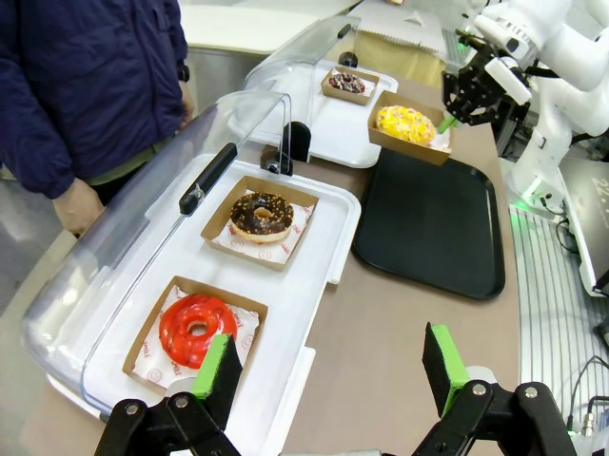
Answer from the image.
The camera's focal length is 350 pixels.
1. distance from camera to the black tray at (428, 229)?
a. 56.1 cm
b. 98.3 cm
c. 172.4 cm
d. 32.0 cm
a. 56.1 cm
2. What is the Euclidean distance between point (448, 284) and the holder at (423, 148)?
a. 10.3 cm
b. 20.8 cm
b. 20.8 cm
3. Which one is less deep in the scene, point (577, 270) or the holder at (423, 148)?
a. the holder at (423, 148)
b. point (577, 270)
a. the holder at (423, 148)
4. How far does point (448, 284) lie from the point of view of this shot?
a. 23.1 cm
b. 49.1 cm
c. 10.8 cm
b. 49.1 cm
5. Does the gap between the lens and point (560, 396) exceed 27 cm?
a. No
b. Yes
b. Yes
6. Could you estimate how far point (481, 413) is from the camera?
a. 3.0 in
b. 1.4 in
a. 3.0 in
